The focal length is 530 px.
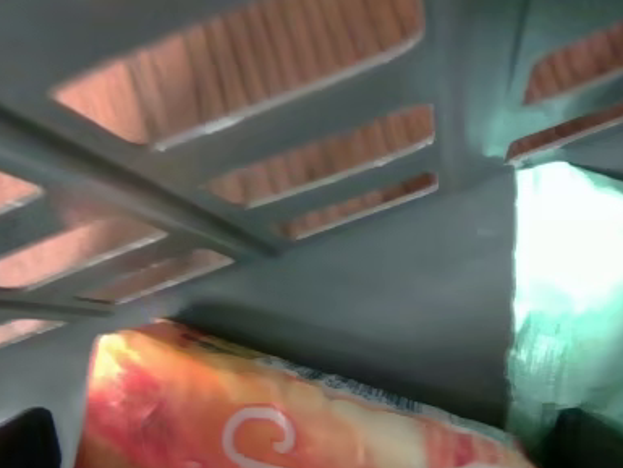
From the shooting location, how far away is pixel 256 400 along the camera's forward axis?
0.076 m

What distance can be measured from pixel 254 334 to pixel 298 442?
31mm

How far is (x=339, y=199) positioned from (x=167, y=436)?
4.3 centimetres

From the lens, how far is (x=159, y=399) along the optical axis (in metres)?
0.078

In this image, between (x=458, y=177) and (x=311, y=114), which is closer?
(x=311, y=114)

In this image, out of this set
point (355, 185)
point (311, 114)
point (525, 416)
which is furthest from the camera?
point (525, 416)

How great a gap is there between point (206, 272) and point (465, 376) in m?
0.051

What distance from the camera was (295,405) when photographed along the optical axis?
0.075 meters

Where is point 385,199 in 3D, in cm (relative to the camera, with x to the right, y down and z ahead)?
(1.2, -0.5, 8.3)

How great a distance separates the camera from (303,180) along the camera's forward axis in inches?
2.51

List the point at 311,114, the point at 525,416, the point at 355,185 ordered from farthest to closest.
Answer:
the point at 525,416
the point at 355,185
the point at 311,114

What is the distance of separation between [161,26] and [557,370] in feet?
0.273

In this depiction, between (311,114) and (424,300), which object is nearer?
(311,114)

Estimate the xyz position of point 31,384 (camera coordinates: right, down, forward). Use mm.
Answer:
(-62, 34, 114)

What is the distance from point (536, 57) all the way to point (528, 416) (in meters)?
0.065

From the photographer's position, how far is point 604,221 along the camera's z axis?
8.4 centimetres

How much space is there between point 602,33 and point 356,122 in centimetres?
2.4

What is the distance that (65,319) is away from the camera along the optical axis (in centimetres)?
9.6

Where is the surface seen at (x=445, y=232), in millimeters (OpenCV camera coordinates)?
(24, 0, 93)

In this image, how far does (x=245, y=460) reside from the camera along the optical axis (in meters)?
0.074

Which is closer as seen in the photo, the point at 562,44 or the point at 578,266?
the point at 562,44

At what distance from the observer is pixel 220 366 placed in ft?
0.255

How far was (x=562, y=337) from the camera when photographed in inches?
3.45
